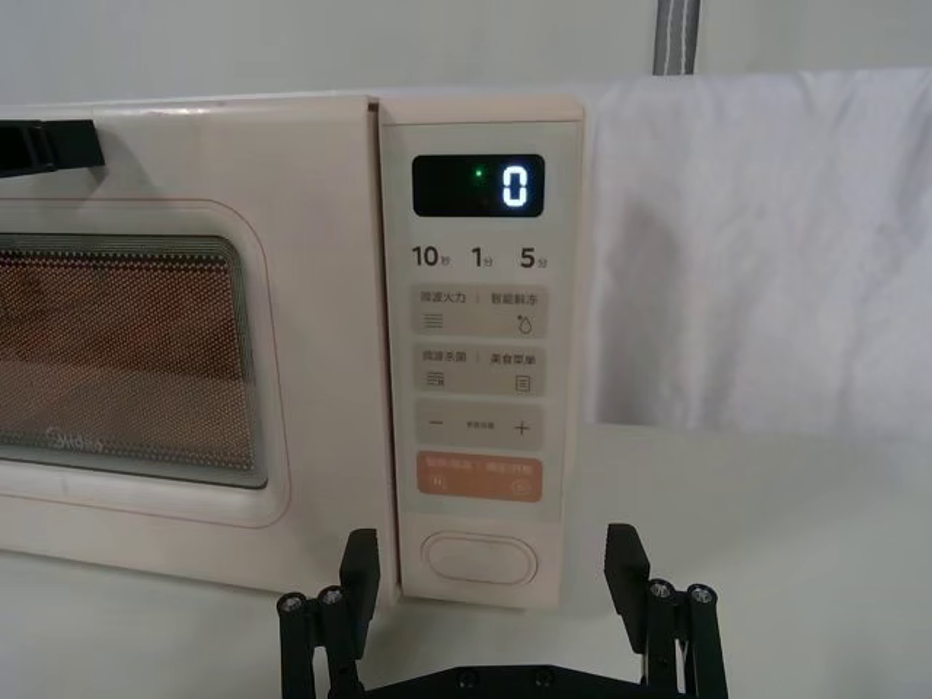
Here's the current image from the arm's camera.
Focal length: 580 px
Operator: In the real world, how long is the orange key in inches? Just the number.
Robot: 2.3
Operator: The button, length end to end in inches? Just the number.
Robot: 2.3
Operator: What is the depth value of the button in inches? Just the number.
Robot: 11.1
